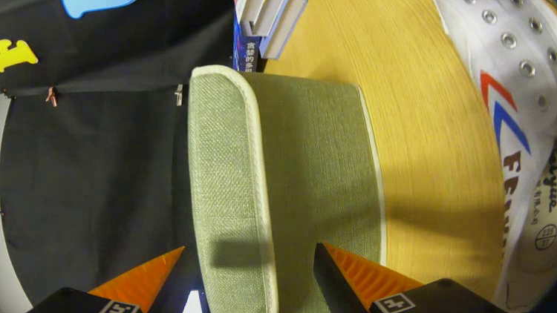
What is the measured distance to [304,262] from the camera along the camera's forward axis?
200 mm

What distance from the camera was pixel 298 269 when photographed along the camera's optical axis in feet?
0.644

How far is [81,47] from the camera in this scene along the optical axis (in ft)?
2.184

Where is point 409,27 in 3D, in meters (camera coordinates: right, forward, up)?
(0.124, 0.169, 0.133)

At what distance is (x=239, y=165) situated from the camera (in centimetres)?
18.4

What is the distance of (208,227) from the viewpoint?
17.2cm

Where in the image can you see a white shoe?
(523,112)

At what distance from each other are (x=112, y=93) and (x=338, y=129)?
1189mm

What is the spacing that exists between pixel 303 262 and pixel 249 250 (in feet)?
0.192

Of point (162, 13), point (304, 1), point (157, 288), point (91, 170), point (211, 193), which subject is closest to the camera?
point (157, 288)

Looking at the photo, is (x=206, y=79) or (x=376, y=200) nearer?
(x=206, y=79)

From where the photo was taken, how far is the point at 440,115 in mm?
166

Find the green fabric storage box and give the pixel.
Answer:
(286, 193)

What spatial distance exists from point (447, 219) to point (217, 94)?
228 mm

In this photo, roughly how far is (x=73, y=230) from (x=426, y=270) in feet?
4.381

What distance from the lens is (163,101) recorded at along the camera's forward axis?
39.97 inches

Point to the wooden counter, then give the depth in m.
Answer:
(405, 97), 0.201 m

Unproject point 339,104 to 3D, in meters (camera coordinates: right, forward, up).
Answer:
(0.065, 0.243, 0.061)

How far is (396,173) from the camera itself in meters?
0.224

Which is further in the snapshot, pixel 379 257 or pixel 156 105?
pixel 156 105
